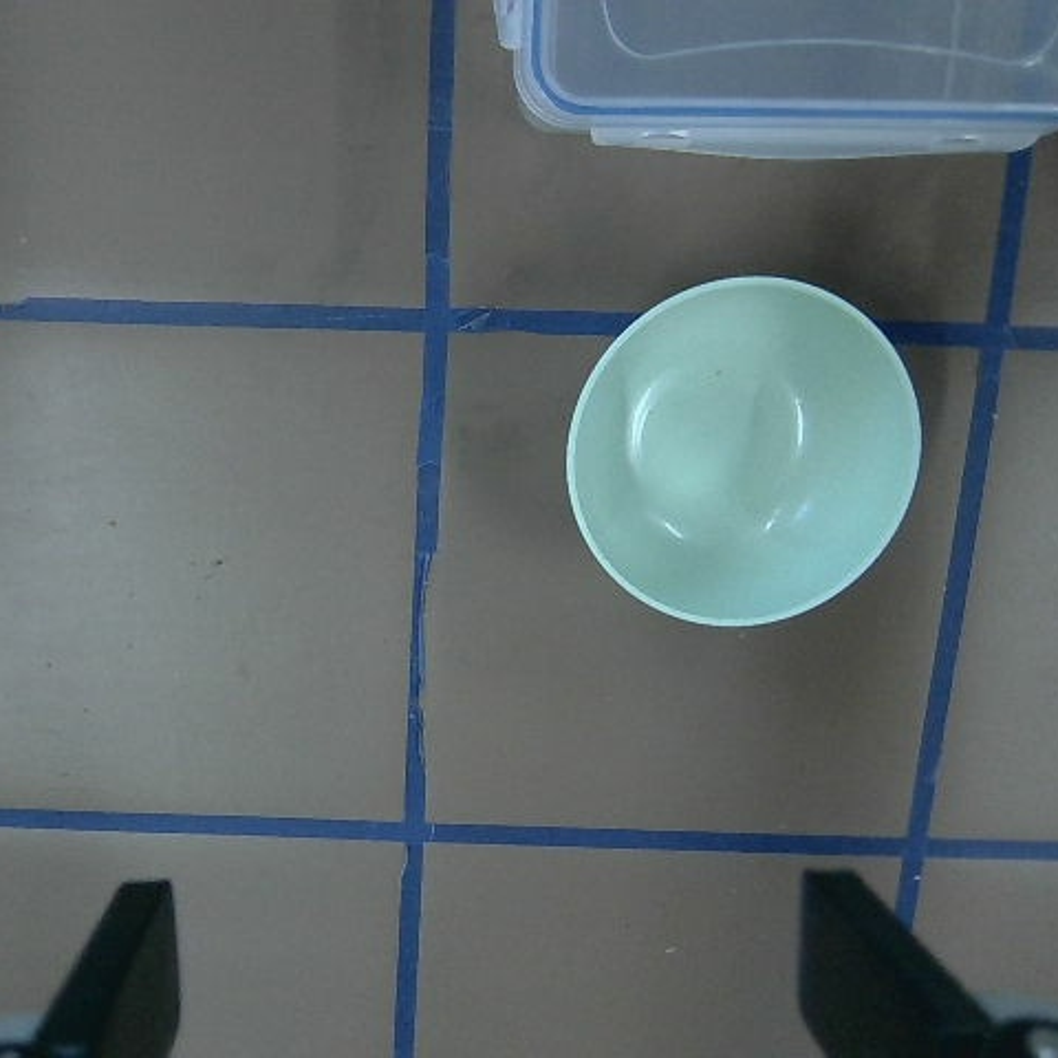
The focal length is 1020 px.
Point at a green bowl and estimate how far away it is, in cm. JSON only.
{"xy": [746, 430], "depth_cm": 43.8}
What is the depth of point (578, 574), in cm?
46.0
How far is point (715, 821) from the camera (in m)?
0.485
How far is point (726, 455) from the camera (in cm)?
44.1
